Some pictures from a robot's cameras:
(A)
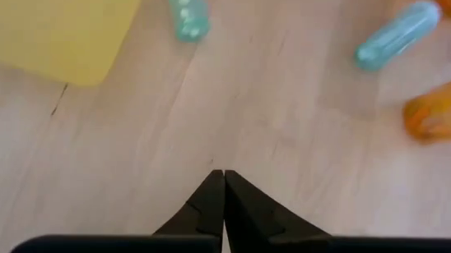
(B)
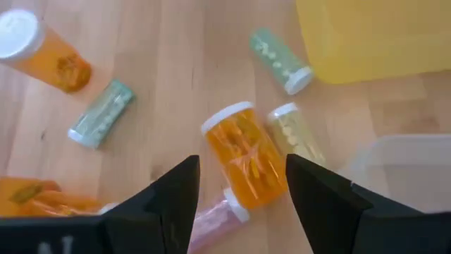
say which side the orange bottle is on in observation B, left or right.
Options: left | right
left
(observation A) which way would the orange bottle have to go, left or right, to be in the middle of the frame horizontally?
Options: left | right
left
